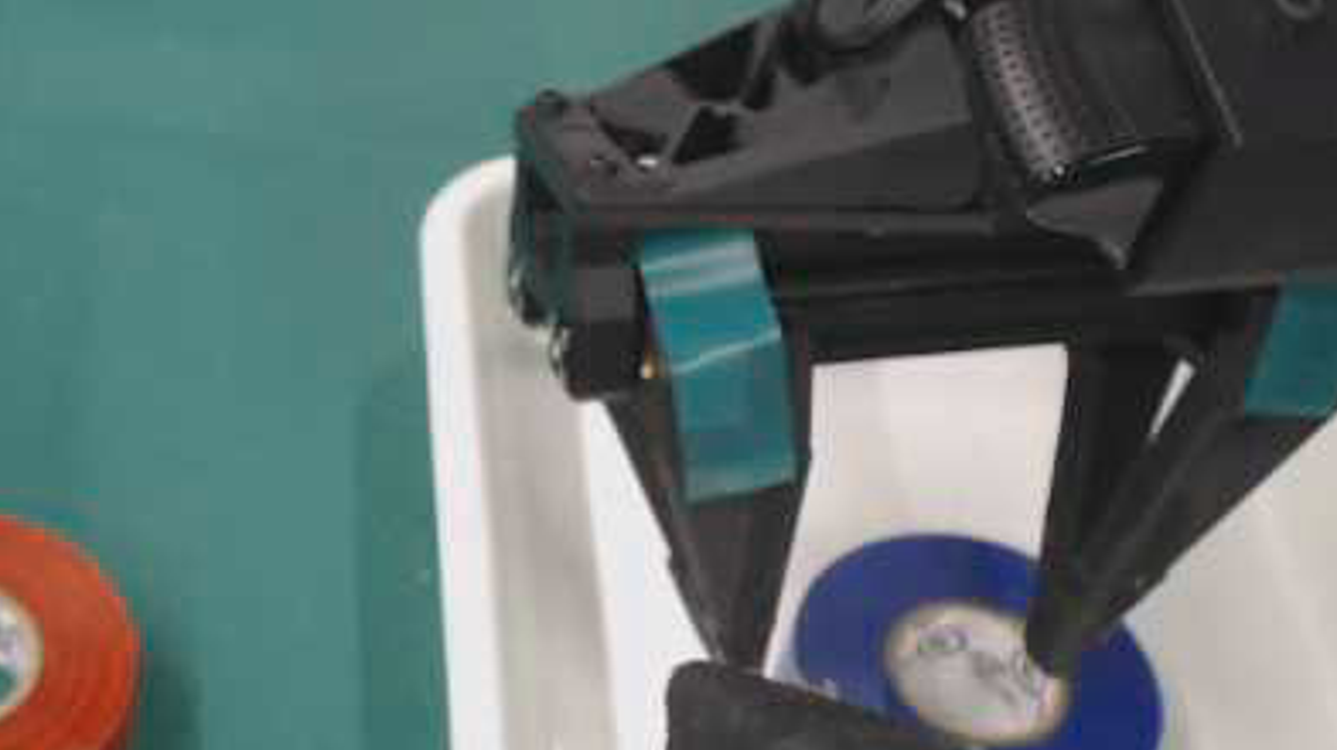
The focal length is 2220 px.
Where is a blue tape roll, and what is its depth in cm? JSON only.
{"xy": [912, 615], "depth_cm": 44.6}
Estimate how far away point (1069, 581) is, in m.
0.371
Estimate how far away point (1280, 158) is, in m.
0.279
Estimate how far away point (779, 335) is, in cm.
31.1
